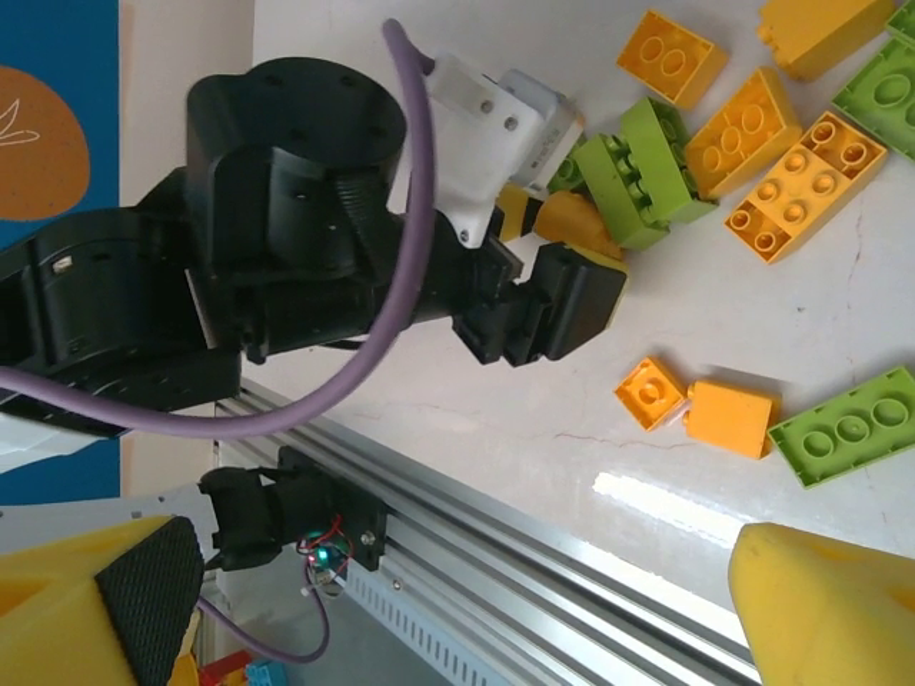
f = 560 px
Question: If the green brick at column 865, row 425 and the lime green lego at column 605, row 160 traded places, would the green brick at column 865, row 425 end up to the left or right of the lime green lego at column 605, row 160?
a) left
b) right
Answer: a

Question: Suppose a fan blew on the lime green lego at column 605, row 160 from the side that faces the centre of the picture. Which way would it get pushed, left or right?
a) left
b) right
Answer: b

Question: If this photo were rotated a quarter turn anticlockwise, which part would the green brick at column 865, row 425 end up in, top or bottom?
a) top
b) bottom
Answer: a

